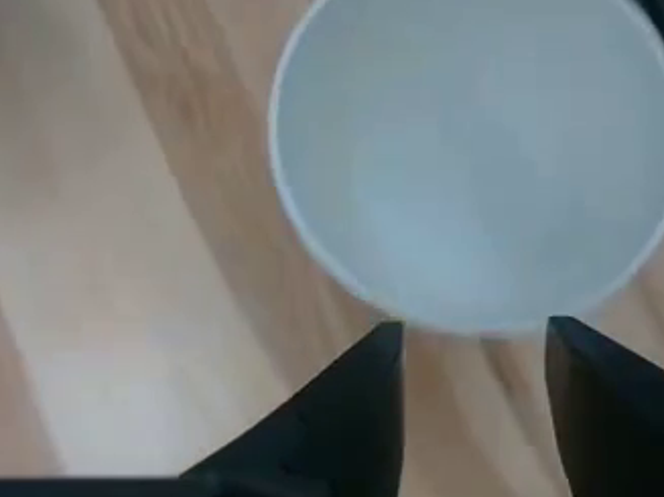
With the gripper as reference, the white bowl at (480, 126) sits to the right.
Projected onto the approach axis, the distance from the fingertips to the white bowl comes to 21 centimetres.
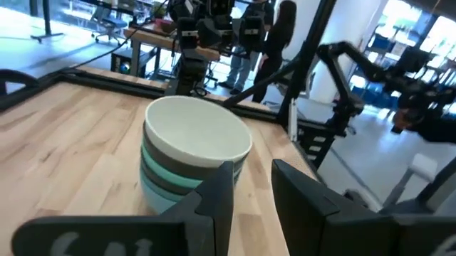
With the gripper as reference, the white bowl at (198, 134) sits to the left.
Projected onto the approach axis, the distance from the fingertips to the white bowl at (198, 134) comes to 25 centimetres.
